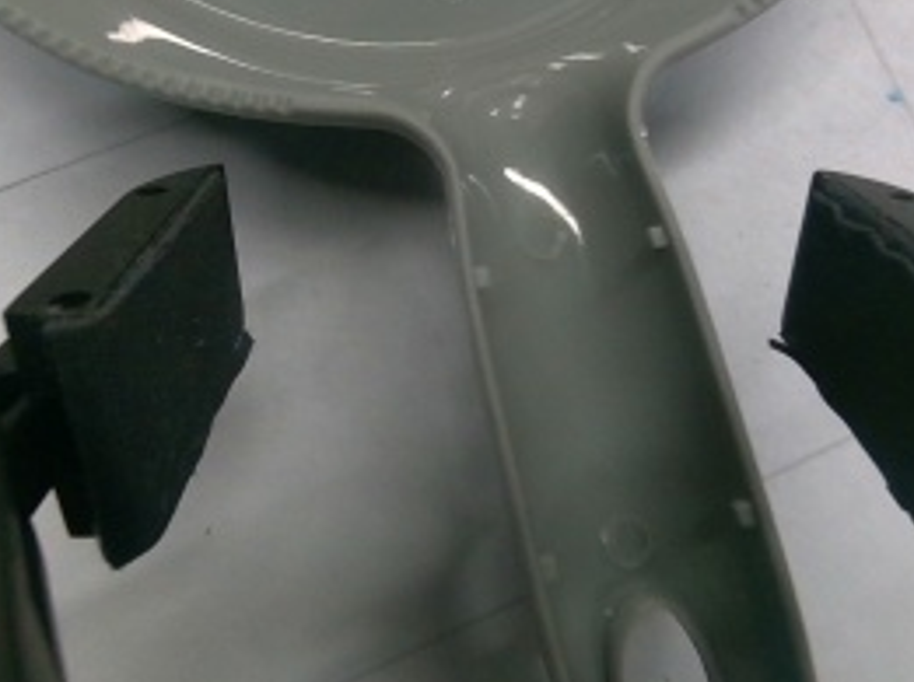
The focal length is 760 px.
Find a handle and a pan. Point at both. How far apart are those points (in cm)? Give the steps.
Handle: at (642, 512), depth: about 9.4 cm
Pan: at (457, 8), depth: about 12.8 cm
Offset across the image: about 7.8 cm
Depth offset = 12.8 - 9.4 = 3.4 cm
Total distance = sqrt(offset across the image^2 + depth offset^2) = sqrt(7.8^2 + 3.4^2) = 8.5 cm
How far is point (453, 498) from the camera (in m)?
0.12
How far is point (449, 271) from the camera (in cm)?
12.2
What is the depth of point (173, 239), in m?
0.09
